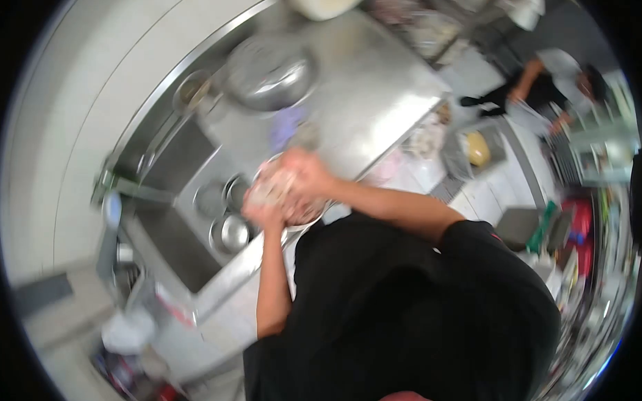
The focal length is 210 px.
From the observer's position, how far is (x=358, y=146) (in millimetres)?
684

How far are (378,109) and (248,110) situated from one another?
0.476 m

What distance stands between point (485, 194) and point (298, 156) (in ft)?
6.156

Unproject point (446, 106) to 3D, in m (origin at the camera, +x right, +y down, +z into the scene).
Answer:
(0.988, -0.746, 1.345)

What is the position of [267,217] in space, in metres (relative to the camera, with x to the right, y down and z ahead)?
(-0.114, 0.035, 0.443)

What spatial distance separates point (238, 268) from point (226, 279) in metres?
0.064

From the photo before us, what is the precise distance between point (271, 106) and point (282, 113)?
4.5 cm

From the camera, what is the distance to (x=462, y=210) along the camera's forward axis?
1.576 metres

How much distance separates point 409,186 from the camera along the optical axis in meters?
1.542

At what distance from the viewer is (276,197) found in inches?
15.98

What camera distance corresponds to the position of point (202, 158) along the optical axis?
1.006 m

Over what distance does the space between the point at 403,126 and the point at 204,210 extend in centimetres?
99.3

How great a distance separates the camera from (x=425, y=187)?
1.545m

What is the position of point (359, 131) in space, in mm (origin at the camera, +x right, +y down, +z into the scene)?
(130, -236, 688)

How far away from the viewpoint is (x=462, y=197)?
152.8 cm

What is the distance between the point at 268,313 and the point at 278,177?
0.299 meters

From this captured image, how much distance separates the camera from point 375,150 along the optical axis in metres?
0.718

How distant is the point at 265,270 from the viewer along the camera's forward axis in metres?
0.449
